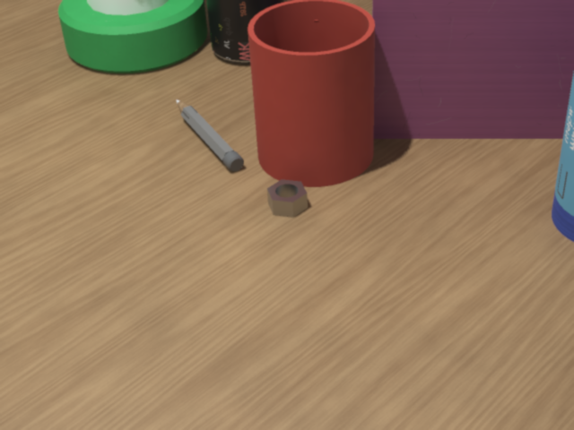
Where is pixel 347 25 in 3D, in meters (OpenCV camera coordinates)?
(0.034, -0.106, 0.516)

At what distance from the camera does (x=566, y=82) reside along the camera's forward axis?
1.700 feet

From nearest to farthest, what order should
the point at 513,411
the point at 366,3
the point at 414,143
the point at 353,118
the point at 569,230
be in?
1. the point at 513,411
2. the point at 569,230
3. the point at 353,118
4. the point at 414,143
5. the point at 366,3

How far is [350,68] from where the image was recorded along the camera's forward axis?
18.71 inches

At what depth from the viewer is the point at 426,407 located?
0.39m

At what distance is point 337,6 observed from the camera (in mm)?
513

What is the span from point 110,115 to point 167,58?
2.60 inches

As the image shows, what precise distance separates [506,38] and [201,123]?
0.602 ft

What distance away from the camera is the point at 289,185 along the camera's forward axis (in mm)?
500

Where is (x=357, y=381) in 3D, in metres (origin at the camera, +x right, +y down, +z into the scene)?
(0.030, 0.072, 0.398)

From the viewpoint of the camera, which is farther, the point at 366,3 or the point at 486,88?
the point at 366,3

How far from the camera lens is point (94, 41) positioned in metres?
0.61

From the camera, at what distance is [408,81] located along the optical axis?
0.53 m

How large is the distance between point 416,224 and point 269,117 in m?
0.10

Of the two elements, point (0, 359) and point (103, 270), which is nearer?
point (0, 359)

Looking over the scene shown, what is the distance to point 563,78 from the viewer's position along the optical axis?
0.52 meters

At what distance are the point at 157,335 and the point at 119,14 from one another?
0.28 meters
